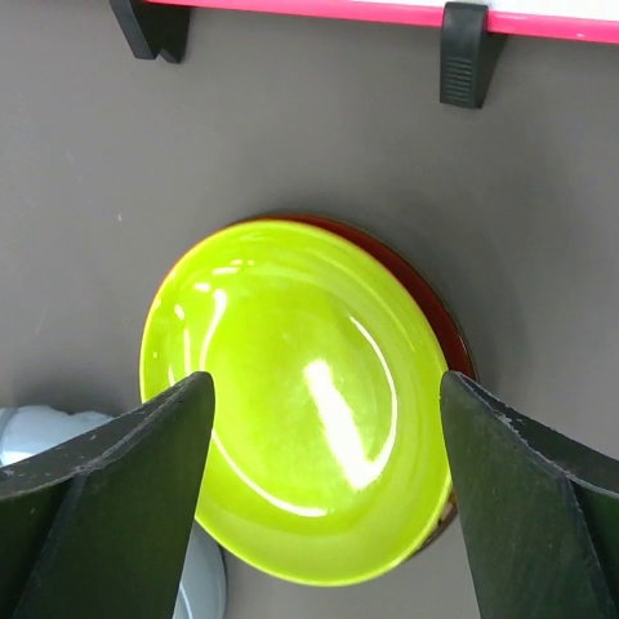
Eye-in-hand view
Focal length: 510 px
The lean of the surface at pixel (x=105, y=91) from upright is 90°.
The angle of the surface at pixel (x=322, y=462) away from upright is 84°.
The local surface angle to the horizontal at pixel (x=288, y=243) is 22°.
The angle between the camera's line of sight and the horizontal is 60°.
